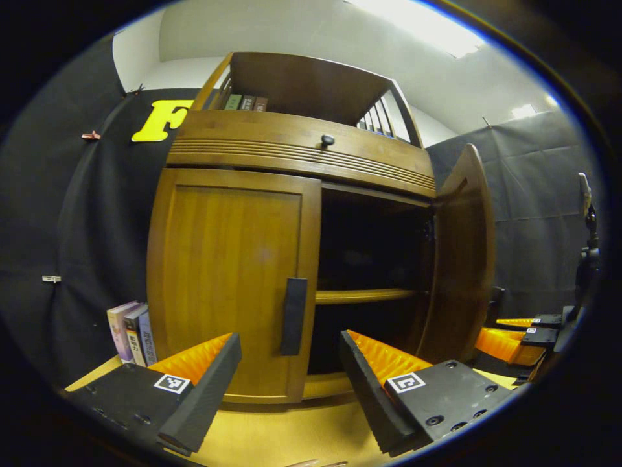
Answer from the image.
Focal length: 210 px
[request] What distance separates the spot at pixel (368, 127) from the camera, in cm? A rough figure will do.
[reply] 77 centimetres
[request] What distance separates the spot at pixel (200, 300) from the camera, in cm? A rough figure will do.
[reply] 28 centimetres
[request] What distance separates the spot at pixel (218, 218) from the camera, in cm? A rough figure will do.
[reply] 30 centimetres
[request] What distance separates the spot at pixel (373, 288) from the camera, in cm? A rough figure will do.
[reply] 46 centimetres
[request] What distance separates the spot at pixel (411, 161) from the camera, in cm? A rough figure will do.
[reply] 41 centimetres
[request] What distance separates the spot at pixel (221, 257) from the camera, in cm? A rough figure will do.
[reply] 30 centimetres
